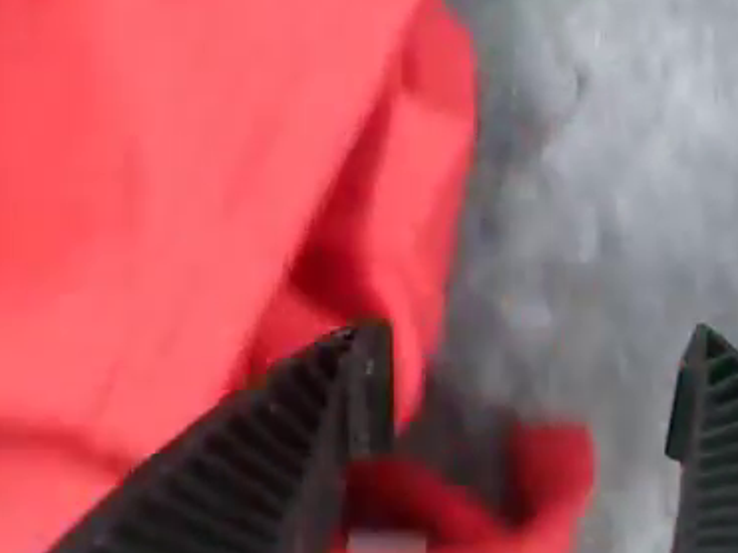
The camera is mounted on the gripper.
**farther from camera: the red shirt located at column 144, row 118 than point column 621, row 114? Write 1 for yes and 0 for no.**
0

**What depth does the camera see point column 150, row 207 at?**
15.3 centimeters

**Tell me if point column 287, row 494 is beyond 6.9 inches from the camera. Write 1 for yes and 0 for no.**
0

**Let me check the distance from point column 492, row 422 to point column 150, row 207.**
8.4 centimeters

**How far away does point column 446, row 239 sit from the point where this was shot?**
15.7 centimeters

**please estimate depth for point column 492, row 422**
19.1 centimeters

